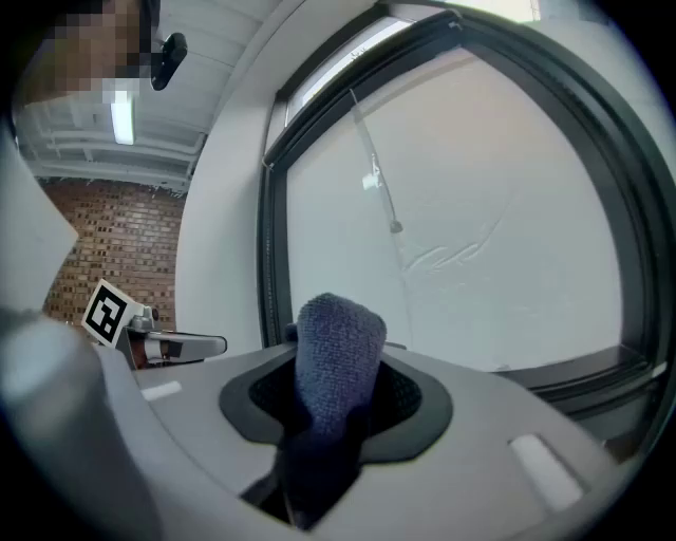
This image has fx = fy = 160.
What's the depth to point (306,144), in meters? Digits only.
0.509
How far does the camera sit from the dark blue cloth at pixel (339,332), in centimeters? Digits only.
6.9
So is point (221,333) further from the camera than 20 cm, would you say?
yes
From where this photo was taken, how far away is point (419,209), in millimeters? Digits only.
267
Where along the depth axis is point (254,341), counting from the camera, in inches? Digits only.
19.9
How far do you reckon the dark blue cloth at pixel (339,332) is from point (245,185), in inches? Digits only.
29.9
